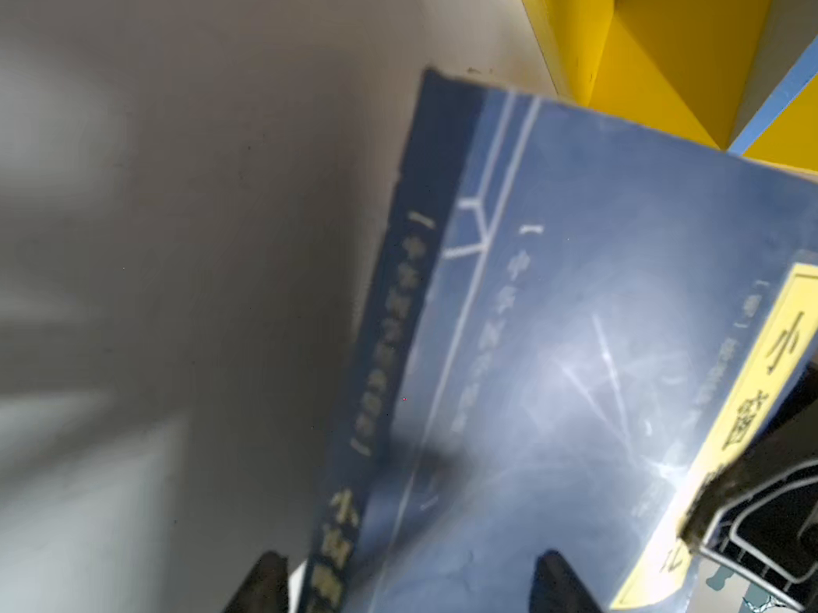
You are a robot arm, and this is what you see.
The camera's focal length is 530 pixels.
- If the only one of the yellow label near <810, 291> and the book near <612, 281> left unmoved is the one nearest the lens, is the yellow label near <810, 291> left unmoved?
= no
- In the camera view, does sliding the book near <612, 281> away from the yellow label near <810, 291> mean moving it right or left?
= left
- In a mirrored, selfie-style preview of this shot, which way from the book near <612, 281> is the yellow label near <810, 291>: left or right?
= left
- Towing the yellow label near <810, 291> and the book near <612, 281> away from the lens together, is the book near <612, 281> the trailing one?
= yes
